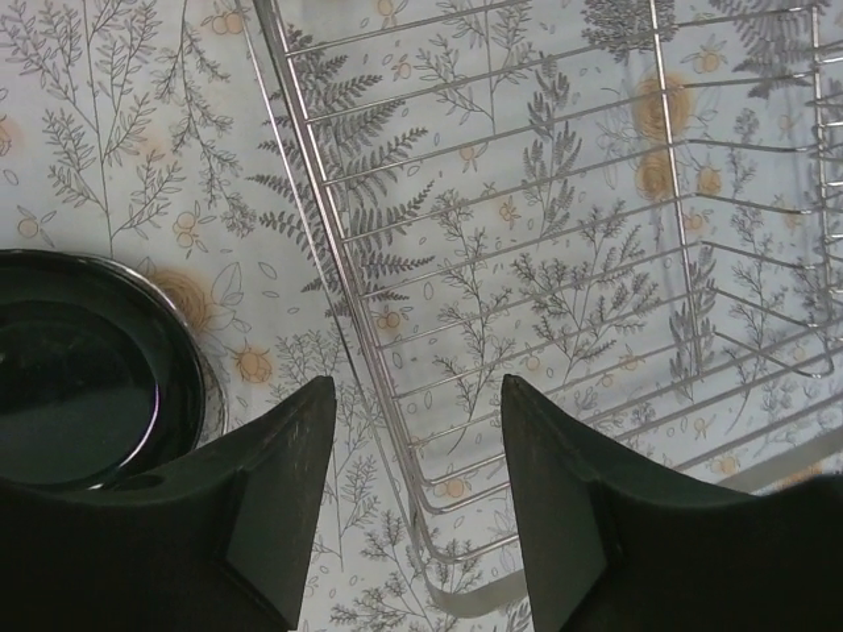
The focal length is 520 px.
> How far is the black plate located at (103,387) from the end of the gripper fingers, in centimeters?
19.9 cm.
